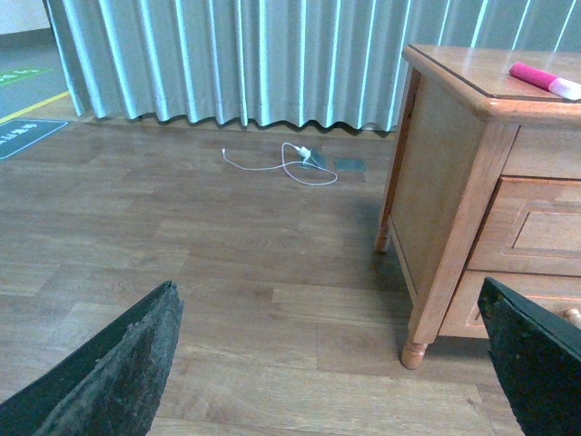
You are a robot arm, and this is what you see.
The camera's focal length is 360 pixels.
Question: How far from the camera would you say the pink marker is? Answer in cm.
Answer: 39 centimetres.

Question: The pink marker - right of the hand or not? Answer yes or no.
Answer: Yes.

